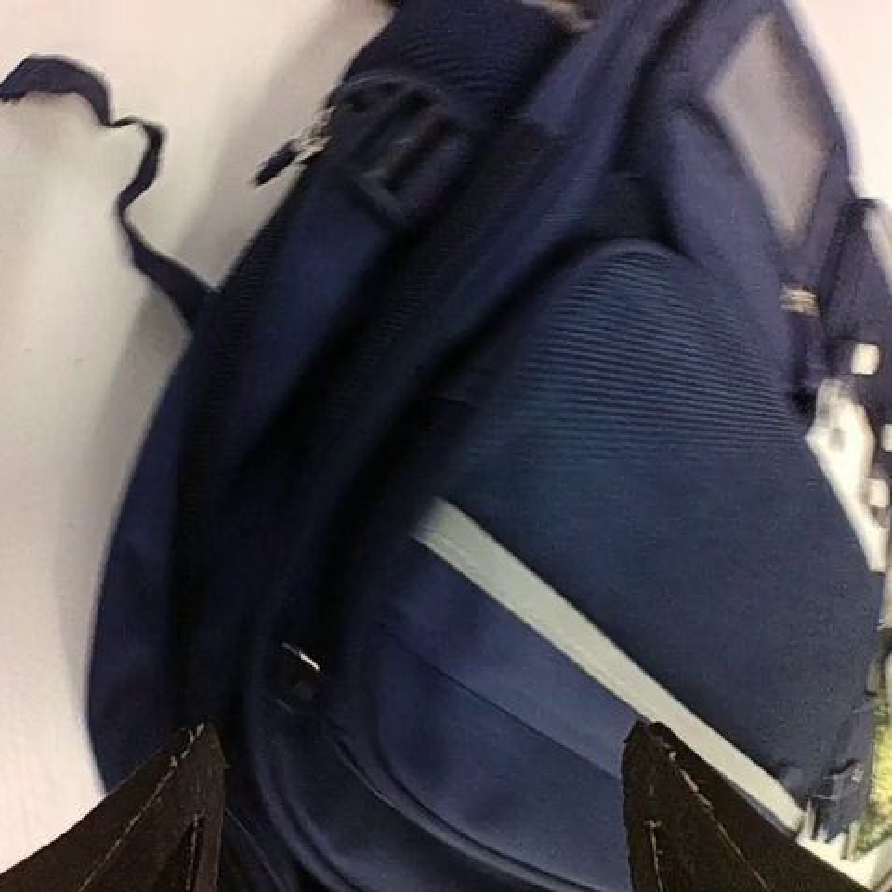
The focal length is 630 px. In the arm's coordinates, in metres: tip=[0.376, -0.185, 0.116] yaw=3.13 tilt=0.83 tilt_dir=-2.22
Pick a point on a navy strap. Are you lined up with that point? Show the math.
Navy strap: at (49, 75)
Where the gripper would land, going straight down: (333, 705)
Error right in the picture ≈ -0.092 m
Error up in the picture ≈ 0.195 m
Picture right, in the arm's axes = (cos(yaw), sin(yaw)) = (cos(3.13), sin(3.13)) = (-1.000, 0.012)
Picture up, in the arm's axes = (-sin(yaw), cos(yaw)) = (-0.012, -1.000)
Move = error right × picture right + error up × picture up = -0.092 × (-1.000, 0.012) + 0.195 × (-0.012, -1.000) = (0.090, -0.196) m
New position = tip + move = (0.376, -0.185) + (0.090, -0.196) = (0.466, -0.381) m
Distance to move = √(0.090² + (-0.196)²) = 0.216 m
Lined up (within 0.02 m)? 0.216 ≥ 0.02, so no
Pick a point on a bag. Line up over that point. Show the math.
Bag: at (532, 435)
Where the gripper would land, going straight down: (333, 705)
Error right in the picture ≈ 0.040 m
Error up in the picture ≈ 0.059 m
Picture right, in the arm's axes = (cos(yaw), sin(yaw)) = (cos(3.13), sin(3.13)) = (-1.000, 0.012)
Picture up, in the arm's axes = (-sin(yaw), cos(yaw)) = (-0.012, -1.000)
Move = error right × picture right + error up × picture up = 0.040 × (-1.000, 0.012) + 0.059 × (-0.012, -1.000) = (-0.041, -0.059) m
New position = tip + move = (0.376, -0.185) + (-0.041, -0.059) = (0.335, -0.244) m
Distance to move = √((-0.041)² + (-0.059)²) = 0.072 m
Lined up before moving (within 0.02 m)? 0.072 ≥ 0.02, so no
